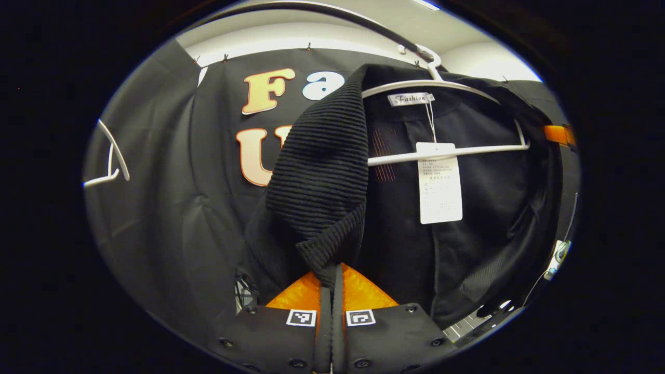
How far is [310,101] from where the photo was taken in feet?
2.544

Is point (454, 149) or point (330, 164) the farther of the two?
point (454, 149)

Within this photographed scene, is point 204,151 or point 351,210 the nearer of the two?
point 351,210

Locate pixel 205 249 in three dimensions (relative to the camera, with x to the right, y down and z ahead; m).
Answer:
(-0.673, 0.370, 0.643)

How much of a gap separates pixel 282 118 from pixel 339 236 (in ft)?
2.751

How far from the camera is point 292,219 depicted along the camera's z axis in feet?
0.321

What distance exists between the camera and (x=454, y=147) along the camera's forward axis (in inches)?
5.46

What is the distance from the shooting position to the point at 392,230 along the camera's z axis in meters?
0.165

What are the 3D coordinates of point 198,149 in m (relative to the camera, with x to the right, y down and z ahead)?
(-0.719, -0.239, 0.662)

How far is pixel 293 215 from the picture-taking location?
0.321 feet

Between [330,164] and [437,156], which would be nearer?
[330,164]

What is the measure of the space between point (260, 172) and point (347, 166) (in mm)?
783

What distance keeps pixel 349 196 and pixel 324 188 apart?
17 millimetres

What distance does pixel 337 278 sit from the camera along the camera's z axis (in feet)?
0.318

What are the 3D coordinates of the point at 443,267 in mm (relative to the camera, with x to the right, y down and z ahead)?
(138, 110, 147)

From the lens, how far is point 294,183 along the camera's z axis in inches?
3.94

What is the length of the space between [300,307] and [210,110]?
1.100 meters

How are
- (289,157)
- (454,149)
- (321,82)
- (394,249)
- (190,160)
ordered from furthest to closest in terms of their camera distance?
(321,82), (190,160), (394,249), (454,149), (289,157)

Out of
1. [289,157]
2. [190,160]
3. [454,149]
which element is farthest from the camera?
[190,160]

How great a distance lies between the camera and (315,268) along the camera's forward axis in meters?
0.096

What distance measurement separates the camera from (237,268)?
803 mm

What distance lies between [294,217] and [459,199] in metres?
0.173

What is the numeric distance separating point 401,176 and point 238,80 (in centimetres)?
110.8
